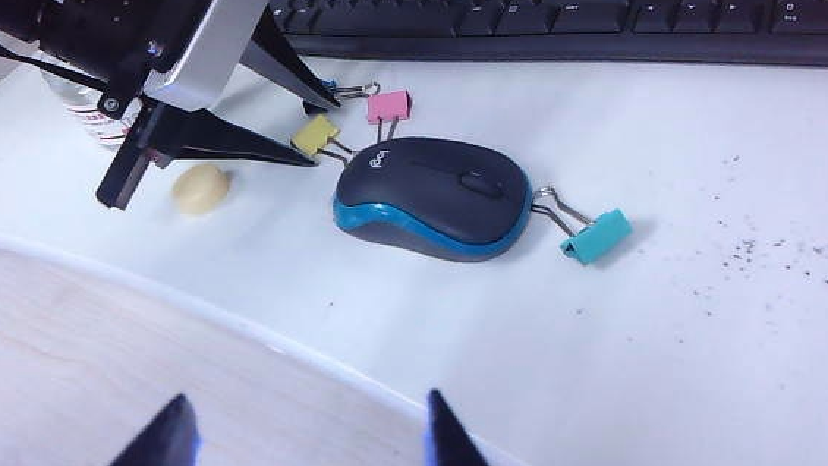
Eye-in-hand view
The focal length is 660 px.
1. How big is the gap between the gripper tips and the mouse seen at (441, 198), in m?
0.21
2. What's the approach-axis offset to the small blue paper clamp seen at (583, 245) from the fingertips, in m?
0.15
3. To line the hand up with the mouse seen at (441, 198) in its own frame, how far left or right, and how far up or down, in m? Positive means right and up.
[0.03, -0.10]
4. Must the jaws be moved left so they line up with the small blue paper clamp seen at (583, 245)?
Nope
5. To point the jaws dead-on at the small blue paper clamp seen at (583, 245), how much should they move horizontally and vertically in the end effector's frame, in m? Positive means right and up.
[0.09, -0.10]
